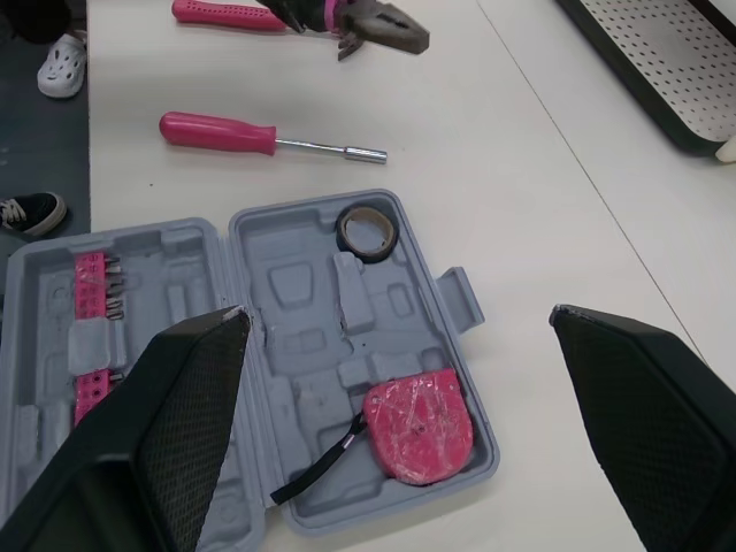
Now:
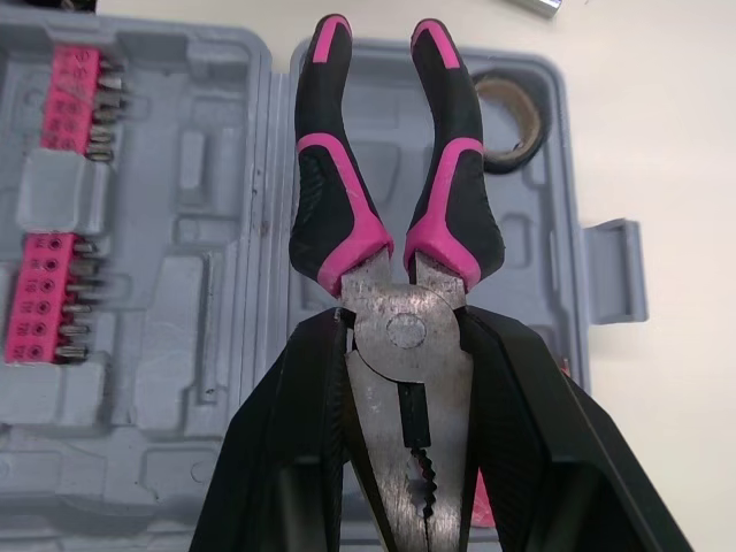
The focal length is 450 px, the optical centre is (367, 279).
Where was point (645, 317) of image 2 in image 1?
[483, 320]
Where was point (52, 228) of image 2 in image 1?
[93, 368]
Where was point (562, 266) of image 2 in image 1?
[430, 305]
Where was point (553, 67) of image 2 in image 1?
[391, 193]
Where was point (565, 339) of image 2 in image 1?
[447, 350]
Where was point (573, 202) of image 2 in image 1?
[425, 267]
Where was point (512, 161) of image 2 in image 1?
[382, 252]
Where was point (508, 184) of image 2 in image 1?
[385, 266]
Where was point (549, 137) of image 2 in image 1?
[400, 233]
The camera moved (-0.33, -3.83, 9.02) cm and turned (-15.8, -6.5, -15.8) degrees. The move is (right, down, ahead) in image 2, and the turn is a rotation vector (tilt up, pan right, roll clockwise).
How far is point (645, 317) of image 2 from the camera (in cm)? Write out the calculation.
Same point in image 1: (483, 320)
Lens distortion: small
Corrected for the turn = (483, 320) rotated by (15.8, 6.5, 15.8) degrees = (540, 234)
Shift in x = 540 - 645 = -105 px
Pixels from centre = 540 - 367 = 173 px
Depth = (focal length * move right - pixels from centre * move ahead) / shift = (450 * (-0.33) - 173 * 9.02) / (-105) = (-148.5 - 1560.46) / (-105) = -1708.96 / (-105) = 16.3 cm
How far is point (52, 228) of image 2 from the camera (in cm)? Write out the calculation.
Same point in image 1: (93, 368)
Lens distortion: small
Corrected for the turn = (93, 368) rotated by (15.8, 6.5, 15.8) degrees = (161, 176)
Shift in x = 161 - 52 = 109 px
Pixels from centre = 161 - 367 = -206 px
Depth = (focal length * move right - pixels from centre * move ahead) / shift = (450 * (-0.33) - (-206) * 9.02) / 109 = (-148.5 - (-1858.12)) / 109 = 1709.62 / 109 = 15.7 cm
